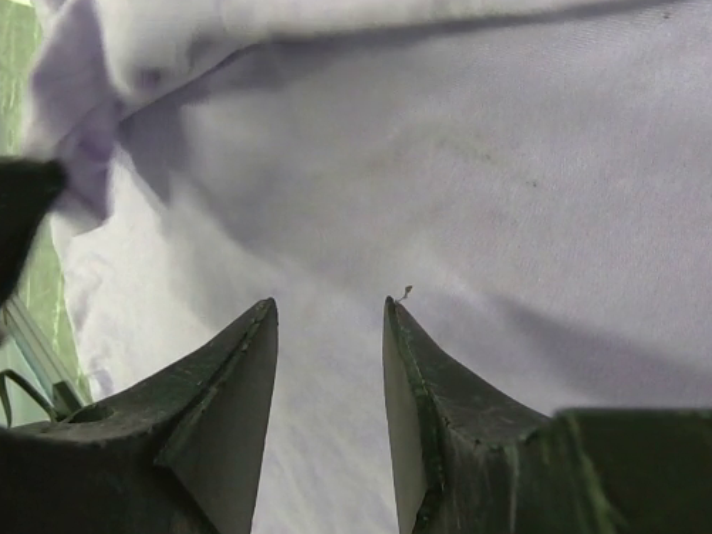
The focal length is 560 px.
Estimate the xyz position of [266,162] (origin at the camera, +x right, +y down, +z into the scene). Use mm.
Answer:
(-37, -43, 226)

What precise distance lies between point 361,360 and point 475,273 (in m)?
0.064

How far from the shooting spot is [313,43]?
189 mm

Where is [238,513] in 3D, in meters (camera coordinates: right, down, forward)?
(-0.022, 0.046, 0.105)

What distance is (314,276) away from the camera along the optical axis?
219mm

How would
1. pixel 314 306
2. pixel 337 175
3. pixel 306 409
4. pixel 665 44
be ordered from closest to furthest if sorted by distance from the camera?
pixel 665 44
pixel 337 175
pixel 314 306
pixel 306 409

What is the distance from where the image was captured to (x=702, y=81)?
113 mm

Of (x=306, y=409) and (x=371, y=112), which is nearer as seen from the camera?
(x=371, y=112)

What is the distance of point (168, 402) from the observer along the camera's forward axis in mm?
82

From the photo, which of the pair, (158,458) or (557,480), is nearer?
(557,480)

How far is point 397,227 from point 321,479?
126 mm

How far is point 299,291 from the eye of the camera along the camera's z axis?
0.749ft

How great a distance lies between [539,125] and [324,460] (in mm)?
167

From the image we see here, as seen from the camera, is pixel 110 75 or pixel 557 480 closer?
pixel 557 480

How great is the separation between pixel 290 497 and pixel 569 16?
23.5 centimetres

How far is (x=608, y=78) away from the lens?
0.126 m

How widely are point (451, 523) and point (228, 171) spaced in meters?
0.211

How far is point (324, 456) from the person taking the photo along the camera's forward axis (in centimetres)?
24.0

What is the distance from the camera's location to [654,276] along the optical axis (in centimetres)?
12.9

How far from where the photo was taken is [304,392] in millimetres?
241

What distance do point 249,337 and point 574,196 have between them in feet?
0.280

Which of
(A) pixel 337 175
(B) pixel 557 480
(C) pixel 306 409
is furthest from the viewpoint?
(C) pixel 306 409

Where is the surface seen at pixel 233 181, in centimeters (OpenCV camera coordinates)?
(-5.4, -3.8, 24.6)
